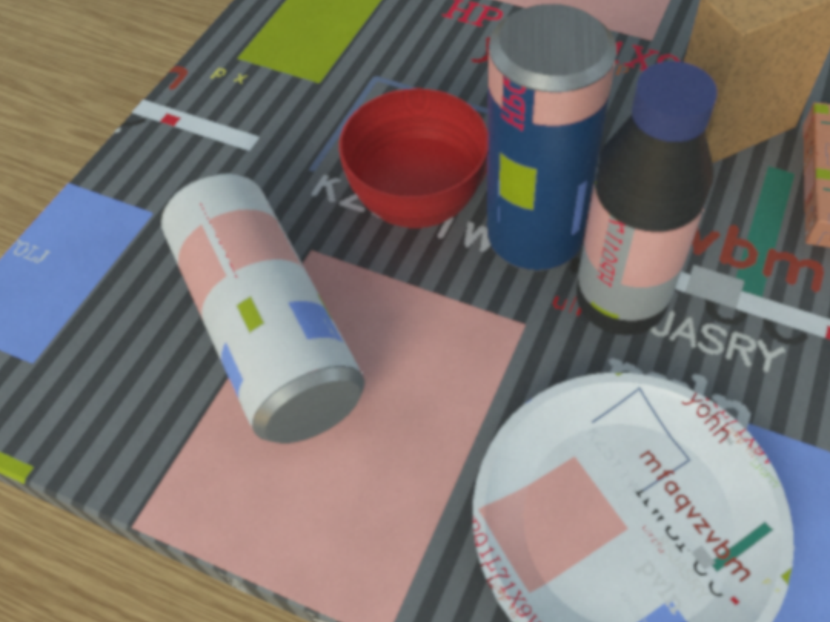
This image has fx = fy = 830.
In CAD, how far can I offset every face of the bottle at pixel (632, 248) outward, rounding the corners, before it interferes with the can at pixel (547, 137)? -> 0.008 meters
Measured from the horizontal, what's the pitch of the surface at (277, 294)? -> 17°
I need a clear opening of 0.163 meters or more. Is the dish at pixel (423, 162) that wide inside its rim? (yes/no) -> no
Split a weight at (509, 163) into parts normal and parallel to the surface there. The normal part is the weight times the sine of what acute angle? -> 0°
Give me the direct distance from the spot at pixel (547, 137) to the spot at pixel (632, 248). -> 0.060 meters
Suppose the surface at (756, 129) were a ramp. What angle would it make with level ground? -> 90°
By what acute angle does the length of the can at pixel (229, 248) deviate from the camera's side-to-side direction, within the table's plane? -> 63°
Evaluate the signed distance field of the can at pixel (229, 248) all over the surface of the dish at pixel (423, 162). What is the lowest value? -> 0.043 meters
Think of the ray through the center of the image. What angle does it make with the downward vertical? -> 32°
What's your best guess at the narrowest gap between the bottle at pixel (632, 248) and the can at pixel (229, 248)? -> 0.117 meters
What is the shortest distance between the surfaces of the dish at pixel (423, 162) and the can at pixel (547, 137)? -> 0.009 meters
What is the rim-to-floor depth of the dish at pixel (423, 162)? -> 0.031 meters
